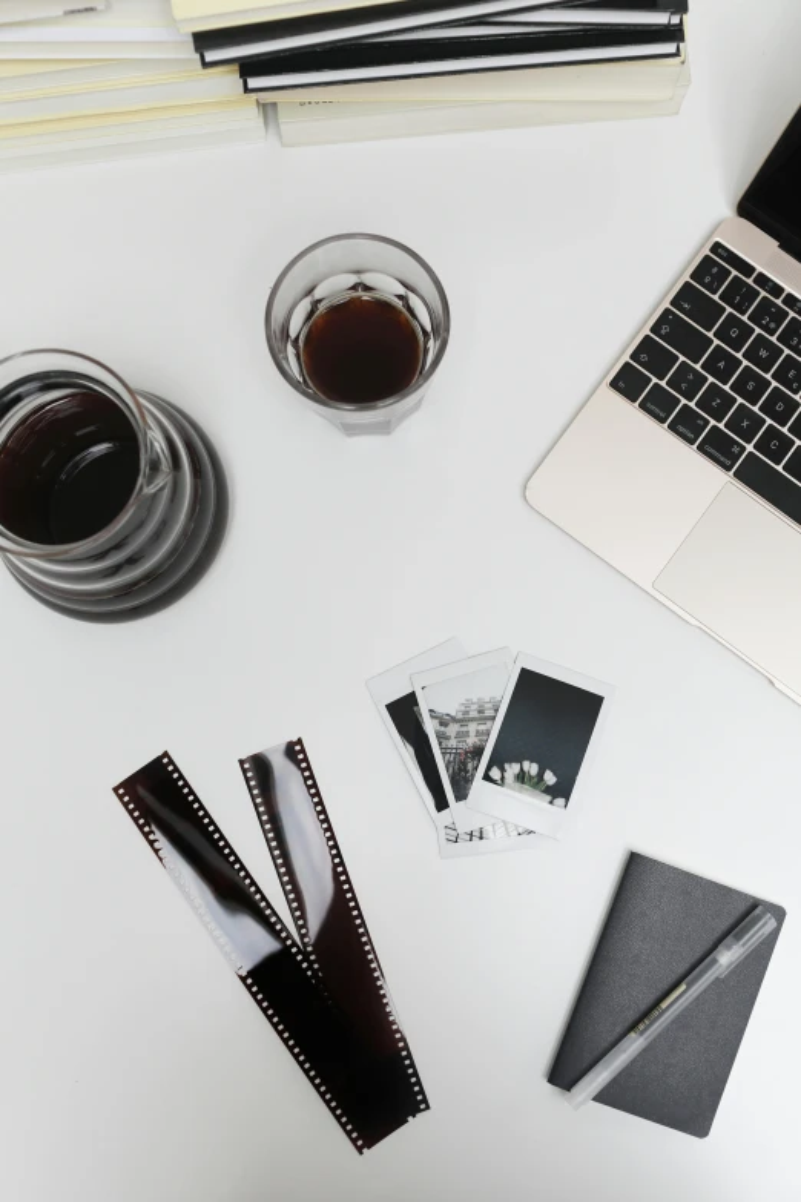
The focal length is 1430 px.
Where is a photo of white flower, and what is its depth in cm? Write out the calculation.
Location: (542, 737)
Endpoints: (522, 794), (562, 680)
Apparent span = sqrt((562 - 522)**2 + (794 - 680)**2) = 121 px
Real span ~ 6.2 cm
Distance from the camera = focal length * real span / apparent span = 1430 * 6.2 / 121 = 73.3 cm
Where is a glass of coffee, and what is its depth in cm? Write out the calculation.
Location: (358, 330)
Endpoints: (341, 235), (378, 433)
Apparent span = sqrt((378 - 341)**2 + (433 - 235)**2) = 201 px
Real span ~ 10.2 cm
Distance from the camera = focal length * real span / apparent span = 1430 * 10.2 / 201 = 72.6 cm
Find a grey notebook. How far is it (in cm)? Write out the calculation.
Location: (646, 975)
Endpoints: (643, 1116), (686, 874)
Apparent span = sqrt((686 - 643)**2 + (1116 - 874)**2) = 246 px
Real span ~ 12.6 cm
Distance from the camera = focal length * real span / apparent span = 1430 * 12.6 / 246 = 73.2 cm
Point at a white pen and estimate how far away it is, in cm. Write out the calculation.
Location: (675, 1003)
Endpoints: (570, 1102), (771, 914)
Apparent span = sqrt((771 - 570)**2 + (1102 - 914)**2) = 275 px
Real span ~ 14.1 cm
Distance from the camera = focal length * real span / apparent span = 1430 * 14.1 / 275 = 73.3 cm
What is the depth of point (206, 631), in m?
0.735
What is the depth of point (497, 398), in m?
0.744
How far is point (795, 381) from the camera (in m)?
0.732
